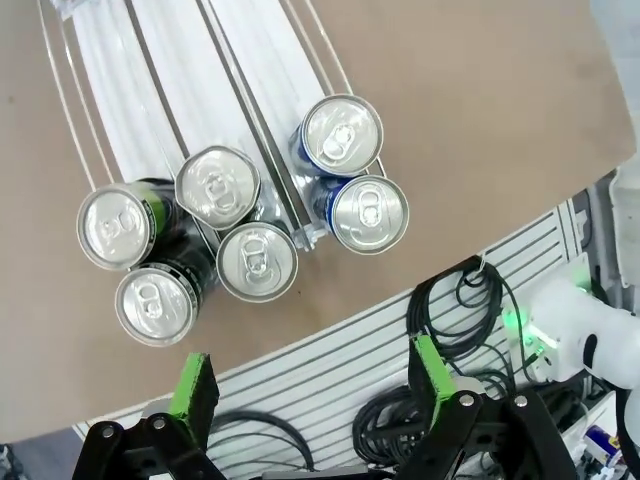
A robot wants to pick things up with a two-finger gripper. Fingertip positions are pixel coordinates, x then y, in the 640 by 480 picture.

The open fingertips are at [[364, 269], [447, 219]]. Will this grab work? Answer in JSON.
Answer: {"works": false, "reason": "slips"}

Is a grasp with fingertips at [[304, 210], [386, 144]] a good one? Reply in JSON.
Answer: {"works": true}

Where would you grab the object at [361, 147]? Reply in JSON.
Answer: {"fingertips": [[305, 189], [385, 161]]}

